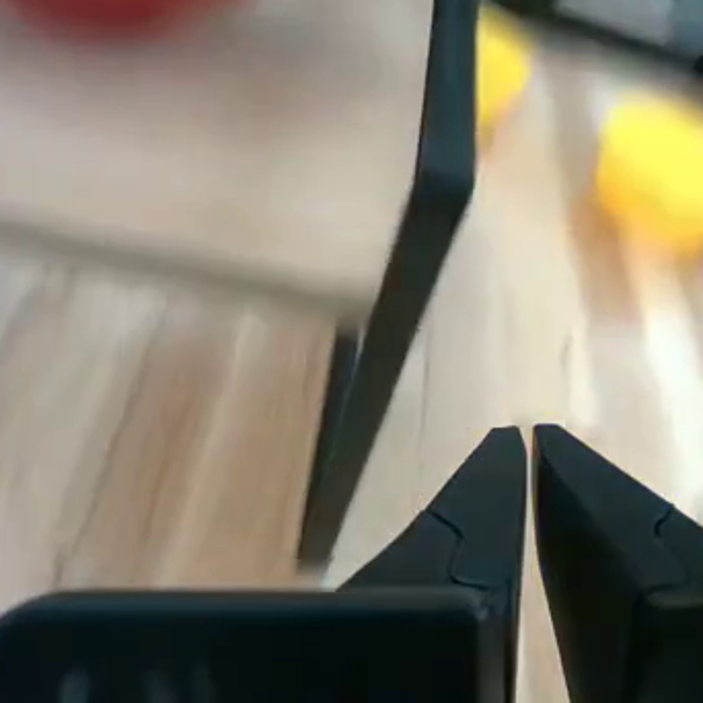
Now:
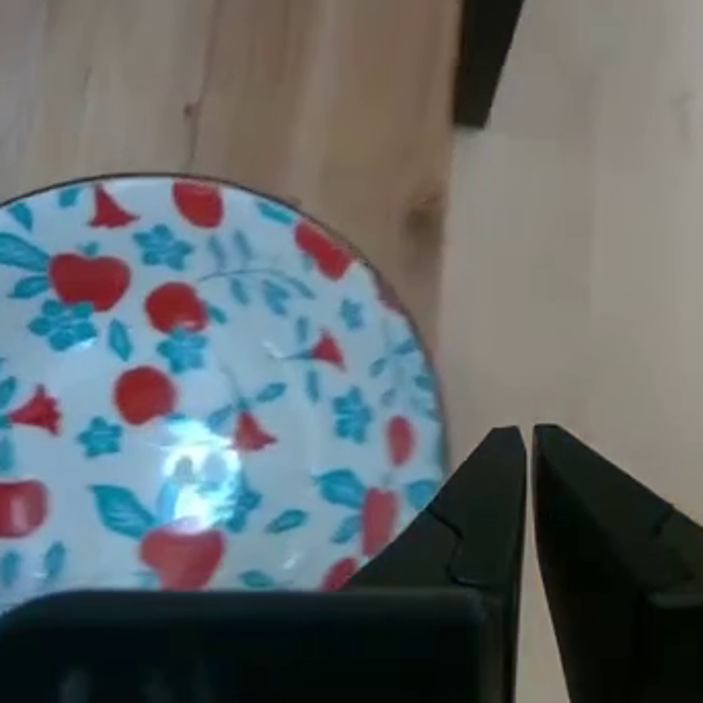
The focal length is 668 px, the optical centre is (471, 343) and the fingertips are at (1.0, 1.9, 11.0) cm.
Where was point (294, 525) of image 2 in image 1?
out of view
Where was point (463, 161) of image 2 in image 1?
[313, 580]
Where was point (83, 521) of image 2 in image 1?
out of view
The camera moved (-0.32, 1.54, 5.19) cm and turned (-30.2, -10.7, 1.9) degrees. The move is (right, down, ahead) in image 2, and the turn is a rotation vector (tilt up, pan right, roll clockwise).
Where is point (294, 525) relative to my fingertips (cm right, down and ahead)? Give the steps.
In image 1: out of view, so can't triangulate
Estimated depth ~ 15.8 cm
Right of the camera = (x - centre x) * depth / focal length = (294 - 471) * 15.8 / 668 = -4.2 cm
Down from the camera = (y - centre y) * depth / focal length = (525 - 343) * 15.8 / 668 = 4.3 cm
Offset = (right, down, depth) - fingertips = (-4.2, 4.3, 15.8) - (1.0, 1.9, 11.0) = (-5.2, 2.4, 4.8) cm
Between the fingers? no
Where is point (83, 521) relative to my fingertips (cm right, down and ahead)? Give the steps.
In image 1: out of view, so can't triangulate
Estimated depth ~ 15.3 cm
Right of the camera = (x - centre x) * depth / focal length = (83 - 471) * 15.3 / 668 = -8.9 cm
Down from the camera = (y - centre y) * depth / focal length = (521 - 343) * 15.3 / 668 = 4.1 cm
Offset = (right, down, depth) - fingertips = (-8.9, 4.1, 15.3) - (1.0, 1.9, 11.0) = (-9.9, 2.2, 4.3) cm
Between the fingers? no
